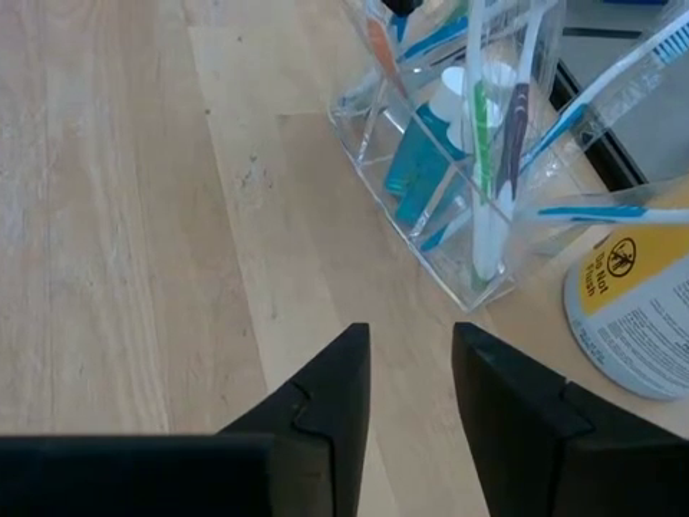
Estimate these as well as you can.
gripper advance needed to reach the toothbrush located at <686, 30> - 16.9 centimeters.
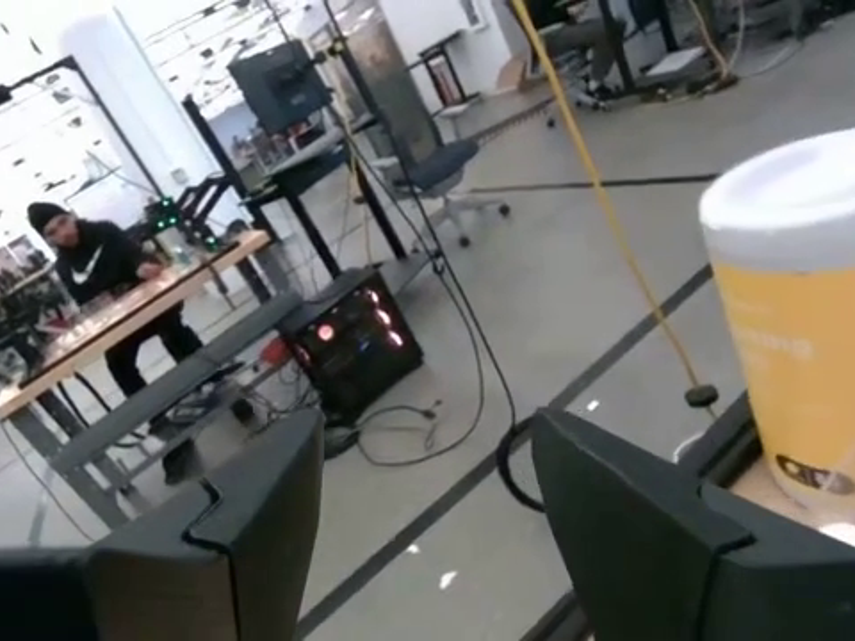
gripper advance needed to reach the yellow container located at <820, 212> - 17.3 centimeters.
